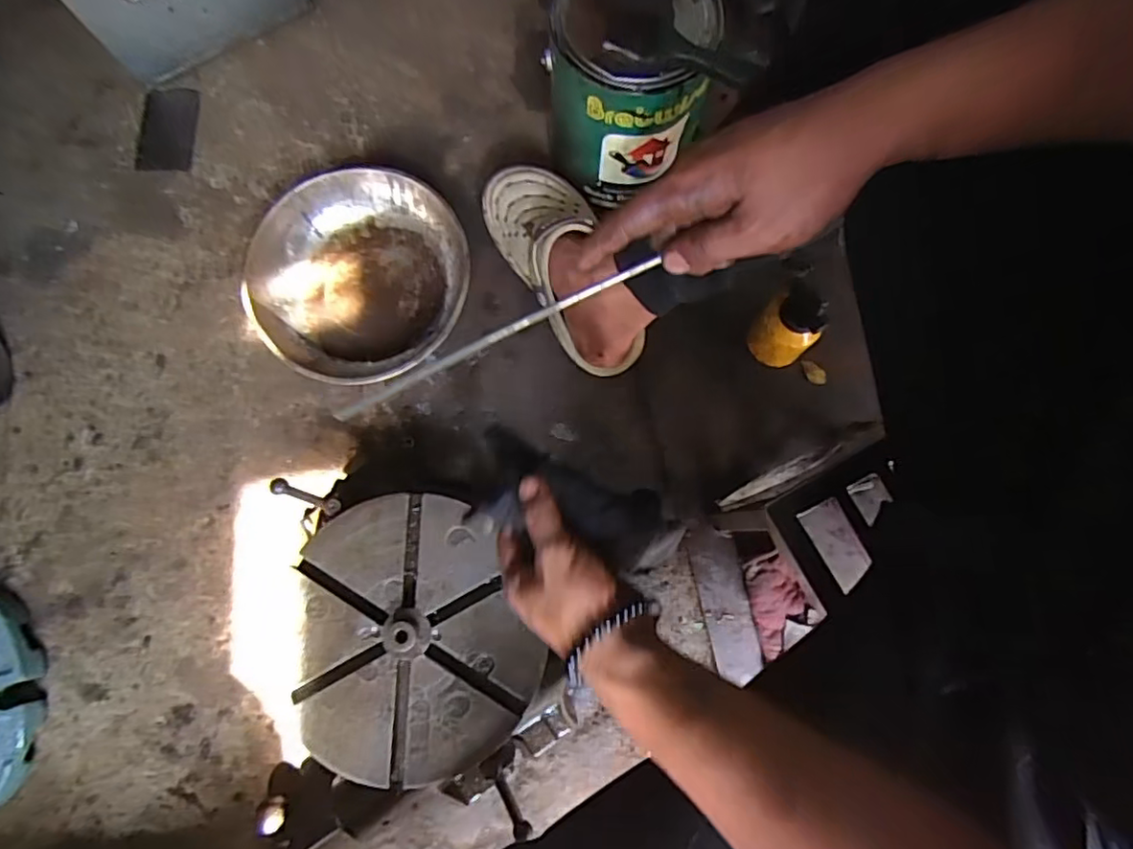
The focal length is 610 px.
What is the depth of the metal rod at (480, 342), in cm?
36.7
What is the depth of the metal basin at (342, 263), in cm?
73.0
